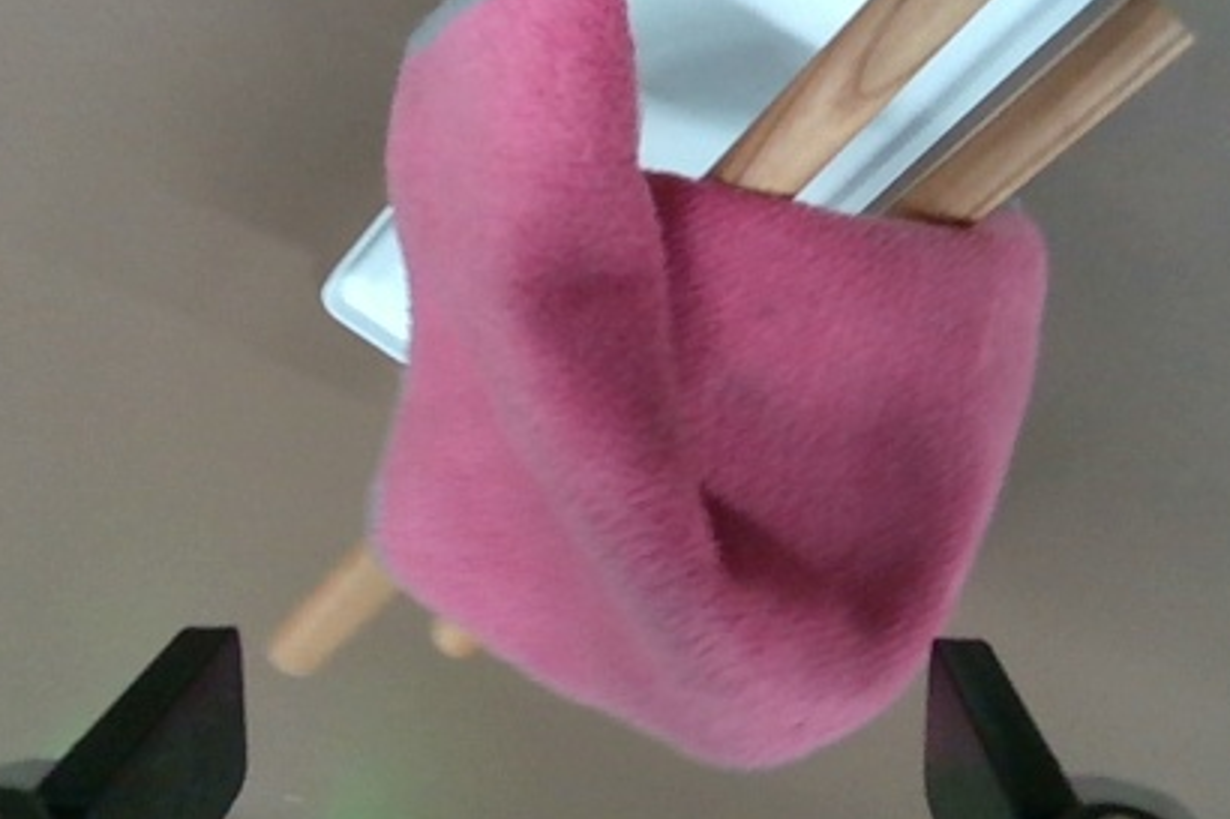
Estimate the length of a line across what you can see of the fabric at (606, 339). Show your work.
Actual span ≈ 12.5 cm
Endpoints: (393, 204), (968, 568)
Span in pixels = √((968 − 393)² + (568 − 204)²) = 681 px
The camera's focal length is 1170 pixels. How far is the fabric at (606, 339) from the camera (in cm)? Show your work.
Distance = focal length × actual span ÷ span in pixels = 1170 × 12.5 ÷ 681 = 21.5 cm
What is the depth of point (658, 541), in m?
0.17
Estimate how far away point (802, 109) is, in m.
0.20
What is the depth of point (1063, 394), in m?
0.38
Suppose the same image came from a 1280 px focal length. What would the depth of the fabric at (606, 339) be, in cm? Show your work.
Distance = focal length × actual span ÷ span in pixels = 1280 × 12.5 ÷ 681 = 23.5 cm
